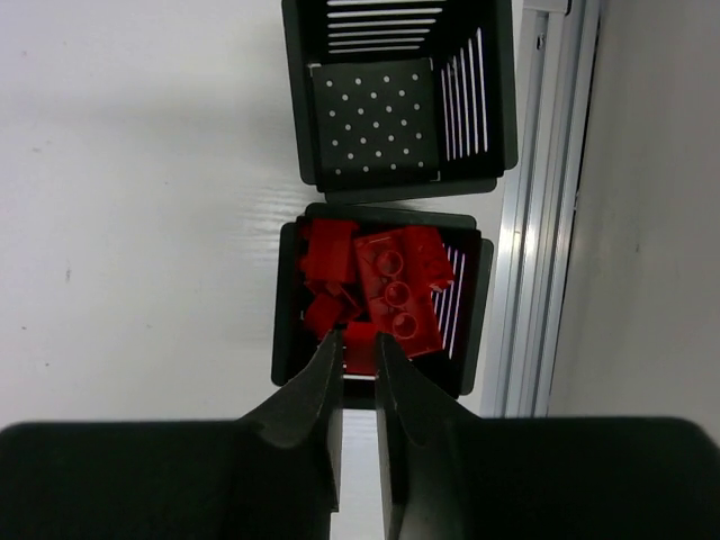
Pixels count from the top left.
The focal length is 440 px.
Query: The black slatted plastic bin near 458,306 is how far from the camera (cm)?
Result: 20.2
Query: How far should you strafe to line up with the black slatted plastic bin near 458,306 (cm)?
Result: right 4.4
